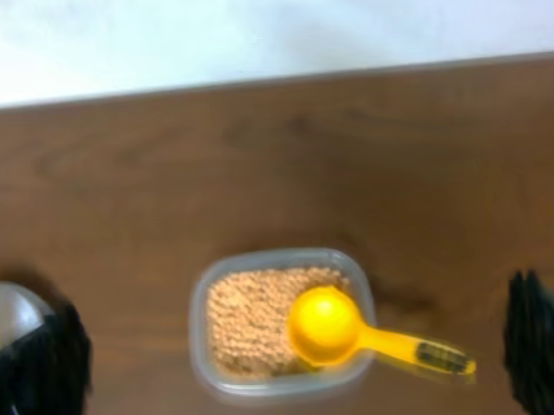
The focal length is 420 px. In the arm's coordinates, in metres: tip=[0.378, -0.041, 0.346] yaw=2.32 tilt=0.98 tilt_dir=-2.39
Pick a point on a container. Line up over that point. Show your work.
Container: pixel (288, 388)
Where the gripper would land: (281, 410)
Error right in the picture ~ 0.005 m
Error up in the picture ~ 0.013 m
Picture right, in the arm's axes = (cos(yaw), sin(yaw)) = (cos(2.32), sin(2.32)) = (-0.681, 0.732)
Picture up, in the arm's axes = (-sin(yaw), cos(yaw)) = (-0.732, -0.681)
Move = error right * picture right + error up * picture up = 0.005 * (-0.681, 0.732) + 0.013 * (-0.732, -0.681) = (-0.013, -0.005) m
New position = tip + move = (0.378, -0.041) + (-0.013, -0.005) = (0.365, -0.046) m
Length of the move = sqrt((-0.013)**2 + (-0.005)**2) = 0.014 m
Already lined up (within 0.02 m)? 0.014 < 0.02, so yes
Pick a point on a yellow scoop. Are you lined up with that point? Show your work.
Yellow scoop: pixel (328, 331)
Where the gripper would land: (281, 410)
Error right in the picture ~ 0.042 m
Error up in the picture ~ 0.060 m
Picture right, in the arm's axes = (cos(yaw), sin(yaw)) = (cos(2.32), sin(2.32)) = (-0.681, 0.732)
Picture up, in the arm's axes = (-sin(yaw), cos(yaw)) = (-0.732, -0.681)
Move = error right * picture right + error up * picture up = 0.042 * (-0.681, 0.732) + 0.060 * (-0.732, -0.681) = (-0.073, -0.010) m
New position = tip + move = (0.378, -0.041) + (-0.073, -0.010) = (0.305, -0.051) m
Length of the move = sqrt((-0.073)**2 + (-0.010)**2) = 0.074 m
Lined up (within 0.02 m)? 0.074 >= 0.02, so no
